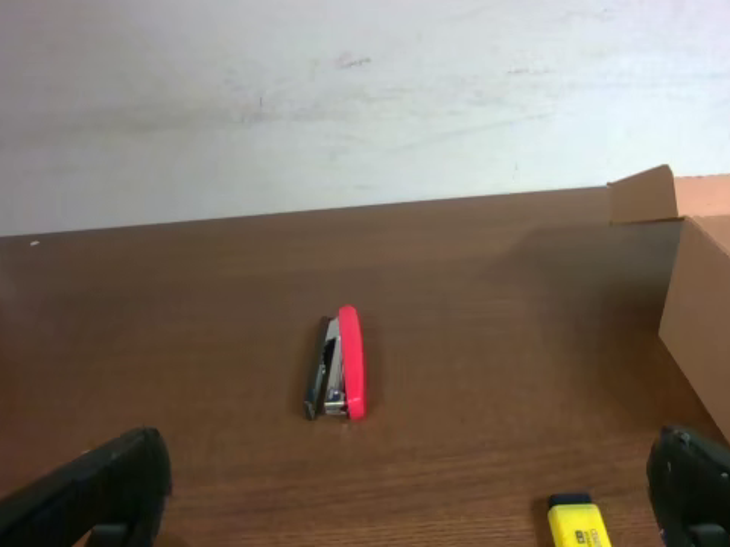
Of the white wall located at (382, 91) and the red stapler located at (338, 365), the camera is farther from the white wall.
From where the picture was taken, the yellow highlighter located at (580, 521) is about 23 cm away.
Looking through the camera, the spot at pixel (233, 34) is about 54 cm away.
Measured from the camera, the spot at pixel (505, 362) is 35 cm away.
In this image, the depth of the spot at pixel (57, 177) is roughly 63 cm.
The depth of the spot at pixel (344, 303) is 45 cm.
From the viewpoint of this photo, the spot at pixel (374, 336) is 40 cm away.
